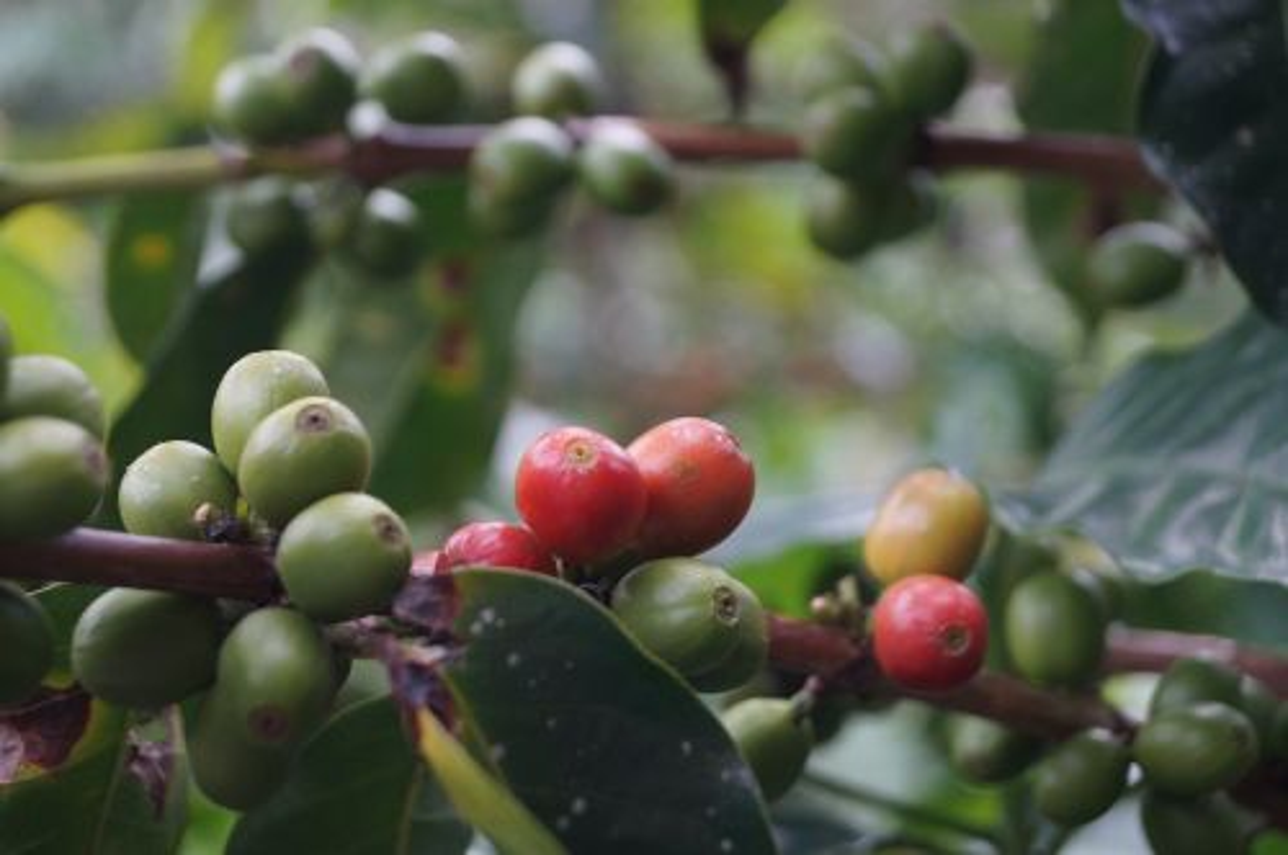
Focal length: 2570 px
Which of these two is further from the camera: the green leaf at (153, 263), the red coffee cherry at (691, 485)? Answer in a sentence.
In this photo, of the green leaf at (153, 263) and the red coffee cherry at (691, 485), the more distant one is the green leaf.

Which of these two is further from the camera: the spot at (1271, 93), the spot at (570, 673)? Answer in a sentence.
In this photo, of the spot at (1271, 93) and the spot at (570, 673), the more distant one is the spot at (1271, 93).

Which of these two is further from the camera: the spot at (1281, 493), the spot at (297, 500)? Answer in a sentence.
In this photo, of the spot at (1281, 493) and the spot at (297, 500), the more distant one is the spot at (1281, 493).

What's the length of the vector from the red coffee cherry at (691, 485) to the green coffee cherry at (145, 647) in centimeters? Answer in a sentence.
Between the red coffee cherry at (691, 485) and the green coffee cherry at (145, 647), the distance is 5.7 centimeters.

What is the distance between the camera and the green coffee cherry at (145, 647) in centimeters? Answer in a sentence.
The photo places the green coffee cherry at (145, 647) at a depth of 23.9 centimeters.

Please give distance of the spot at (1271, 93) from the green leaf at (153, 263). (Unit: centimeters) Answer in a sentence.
A string stretched from the spot at (1271, 93) to the green leaf at (153, 263) would measure 18.6 centimeters.

